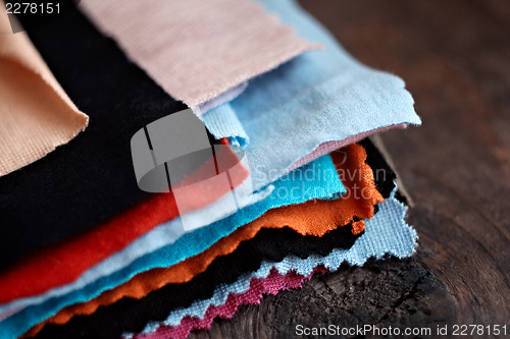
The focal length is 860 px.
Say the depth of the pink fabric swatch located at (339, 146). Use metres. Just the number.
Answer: 0.187
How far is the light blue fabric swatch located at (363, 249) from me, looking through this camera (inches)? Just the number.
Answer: 7.6
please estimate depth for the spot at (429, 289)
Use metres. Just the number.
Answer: 0.185
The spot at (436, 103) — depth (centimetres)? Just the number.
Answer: 23.9
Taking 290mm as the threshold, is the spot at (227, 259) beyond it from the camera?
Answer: no
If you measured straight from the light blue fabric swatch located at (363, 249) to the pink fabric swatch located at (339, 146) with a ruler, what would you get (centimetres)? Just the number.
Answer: 2.4
